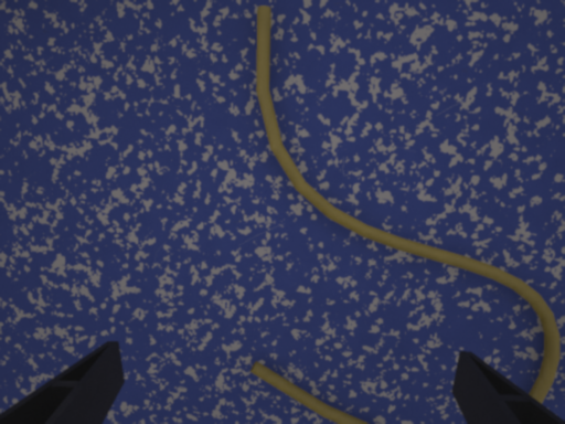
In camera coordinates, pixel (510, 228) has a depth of 16.1 cm.
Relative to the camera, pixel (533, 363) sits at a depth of 17.0 cm.
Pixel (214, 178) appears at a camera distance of 16.7 cm.
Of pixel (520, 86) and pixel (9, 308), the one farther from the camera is pixel (9, 308).
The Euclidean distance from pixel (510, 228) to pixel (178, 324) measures 16.3 cm.
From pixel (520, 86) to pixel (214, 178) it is 13.8 cm.
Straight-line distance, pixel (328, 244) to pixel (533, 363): 11.3 cm.
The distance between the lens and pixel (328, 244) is 16.8 cm.
